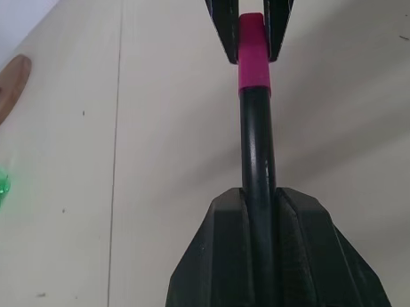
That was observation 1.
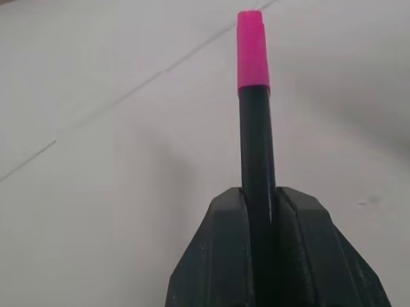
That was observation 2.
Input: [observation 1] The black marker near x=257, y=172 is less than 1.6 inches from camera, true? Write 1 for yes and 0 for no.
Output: 0
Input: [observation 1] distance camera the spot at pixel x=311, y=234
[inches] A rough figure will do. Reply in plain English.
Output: In camera coordinates, the spot at pixel x=311, y=234 has a depth of 3 inches.
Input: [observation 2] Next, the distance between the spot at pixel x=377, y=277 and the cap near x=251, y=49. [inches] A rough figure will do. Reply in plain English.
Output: The straight-line distance between the spot at pixel x=377, y=277 and the cap near x=251, y=49 is 3 inches.
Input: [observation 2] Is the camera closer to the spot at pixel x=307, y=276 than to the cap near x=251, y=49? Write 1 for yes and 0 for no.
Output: 1
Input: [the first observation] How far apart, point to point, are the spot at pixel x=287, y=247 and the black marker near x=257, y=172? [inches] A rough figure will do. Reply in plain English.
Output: The distance from the spot at pixel x=287, y=247 to the black marker near x=257, y=172 is 1 inch.
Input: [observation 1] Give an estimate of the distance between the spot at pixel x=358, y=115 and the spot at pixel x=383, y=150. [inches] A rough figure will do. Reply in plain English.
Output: The segment joining the spot at pixel x=358, y=115 and the spot at pixel x=383, y=150 has a length of 1 inch.
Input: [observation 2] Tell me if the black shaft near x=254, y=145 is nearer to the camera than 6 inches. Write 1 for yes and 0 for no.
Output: 1
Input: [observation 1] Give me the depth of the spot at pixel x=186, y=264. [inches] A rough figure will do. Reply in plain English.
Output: As far as I can tell, the spot at pixel x=186, y=264 is 3 inches from the camera.
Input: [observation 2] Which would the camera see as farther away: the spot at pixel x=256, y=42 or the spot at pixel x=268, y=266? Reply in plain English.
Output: Comparing the spot at pixel x=256, y=42 with the spot at pixel x=268, y=266, the object at greater depth is the spot at pixel x=256, y=42.
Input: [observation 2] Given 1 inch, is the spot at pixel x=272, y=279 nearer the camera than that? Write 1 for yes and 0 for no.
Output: 0
